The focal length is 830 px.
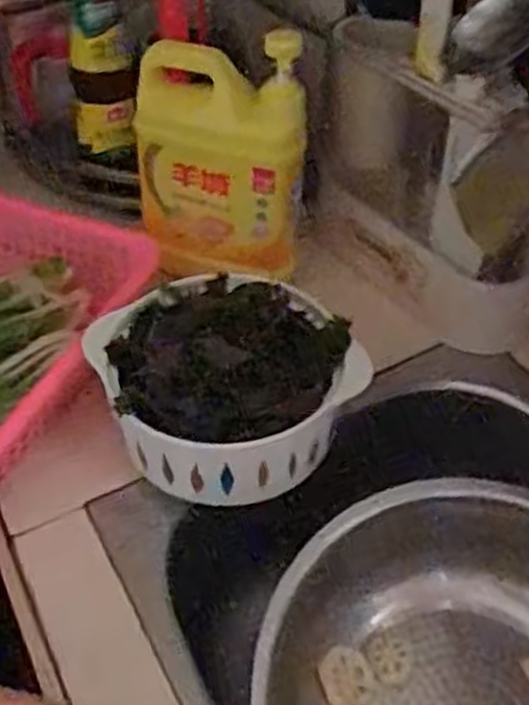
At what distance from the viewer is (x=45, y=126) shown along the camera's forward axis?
0.887 m

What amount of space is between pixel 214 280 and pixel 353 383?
0.484 ft

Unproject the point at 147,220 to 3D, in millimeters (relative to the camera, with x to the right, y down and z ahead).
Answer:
(-109, -123, 765)

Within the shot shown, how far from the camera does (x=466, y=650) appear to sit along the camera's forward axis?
2.220 feet

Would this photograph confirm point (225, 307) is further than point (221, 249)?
No

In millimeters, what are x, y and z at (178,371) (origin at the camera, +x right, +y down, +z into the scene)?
(-60, 13, 585)

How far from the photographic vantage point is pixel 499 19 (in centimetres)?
50.3

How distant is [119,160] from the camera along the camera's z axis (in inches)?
34.41

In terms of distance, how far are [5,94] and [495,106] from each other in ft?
1.865

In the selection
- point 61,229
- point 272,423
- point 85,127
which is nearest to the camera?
point 272,423

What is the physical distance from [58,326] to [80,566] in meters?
0.222

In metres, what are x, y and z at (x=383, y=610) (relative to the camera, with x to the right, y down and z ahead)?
(0.087, 0.190, 0.665)

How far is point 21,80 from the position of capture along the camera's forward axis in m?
0.902

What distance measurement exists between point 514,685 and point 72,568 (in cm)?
37.5

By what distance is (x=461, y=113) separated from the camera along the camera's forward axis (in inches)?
24.78

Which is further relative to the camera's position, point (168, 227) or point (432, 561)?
point (168, 227)

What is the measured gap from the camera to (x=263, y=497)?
1.976ft

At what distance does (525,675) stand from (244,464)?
280 millimetres

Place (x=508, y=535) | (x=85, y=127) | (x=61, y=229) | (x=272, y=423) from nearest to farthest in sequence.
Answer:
1. (x=272, y=423)
2. (x=508, y=535)
3. (x=61, y=229)
4. (x=85, y=127)

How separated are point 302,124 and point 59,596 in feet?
1.543

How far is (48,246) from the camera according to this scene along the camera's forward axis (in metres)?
0.737

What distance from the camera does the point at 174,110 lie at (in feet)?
2.248

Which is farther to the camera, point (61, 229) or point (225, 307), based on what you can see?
point (61, 229)
